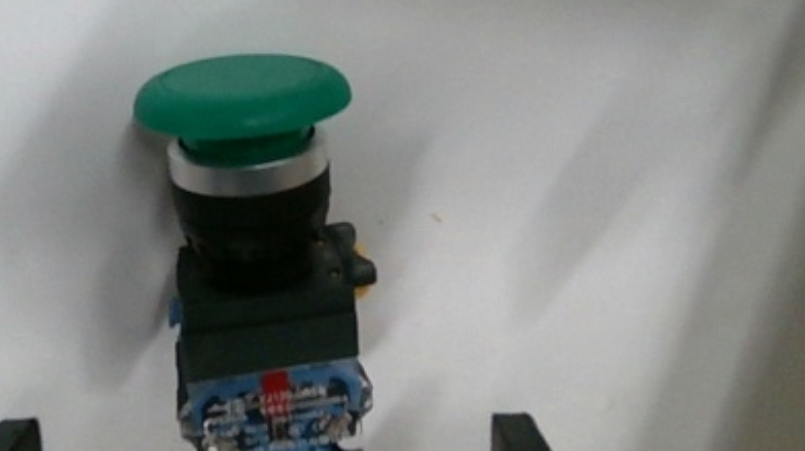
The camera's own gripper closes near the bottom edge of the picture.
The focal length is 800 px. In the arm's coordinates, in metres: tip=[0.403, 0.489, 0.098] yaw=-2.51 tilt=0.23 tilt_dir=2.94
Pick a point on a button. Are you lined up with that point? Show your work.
Button: at (256, 266)
Where the gripper would land: (264, 415)
Error right in the image ≈ 0.000 m
Error up in the image ≈ 0.032 m
Image right, in the arm's axes = (cos(yaw), sin(yaw)) = (cos(-2.51), sin(-2.51)) = (-0.807, -0.590)
Image up, in the arm's axes = (-sin(yaw), cos(yaw)) = (0.590, -0.807)
Move = error right × image right + error up × image up = 0.000 × (-0.807, -0.590) + 0.032 × (0.590, -0.807) = (0.019, -0.026) m
New position = tip + move = (0.403, 0.489) + (0.019, -0.026) = (0.422, 0.463) m
Length of the move = √(0.019² + (-0.026)²) = 0.032 m
Lined up (within 0.02 m)? 0.032 ≥ 0.02, so no
